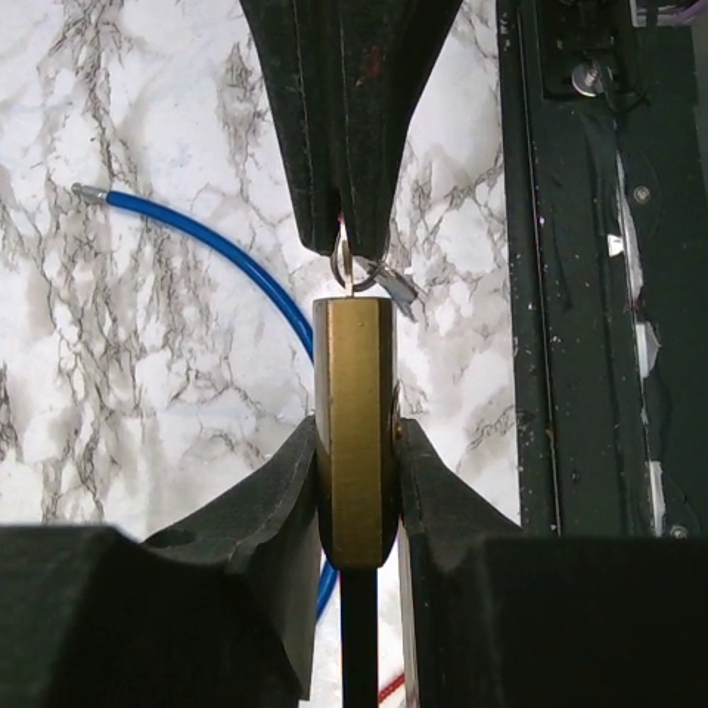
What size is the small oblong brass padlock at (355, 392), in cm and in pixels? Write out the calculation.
True size ~ 4.4 cm
Edges: (353, 298), (360, 567)
Size in pixels = sqrt((360 - 353)**2 + (567 - 298)**2) = 269 px
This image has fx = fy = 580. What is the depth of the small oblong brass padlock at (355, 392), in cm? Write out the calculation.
Depth = focal length * true size / size in pixels = 580 * 4.4 / 269 = 9.5 cm
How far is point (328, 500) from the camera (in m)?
0.09
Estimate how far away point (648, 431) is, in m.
0.40
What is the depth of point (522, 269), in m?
0.42
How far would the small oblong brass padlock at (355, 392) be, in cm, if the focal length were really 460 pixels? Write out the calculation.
Depth = focal length * true size / size in pixels = 460 * 4.4 / 269 = 7.5 cm
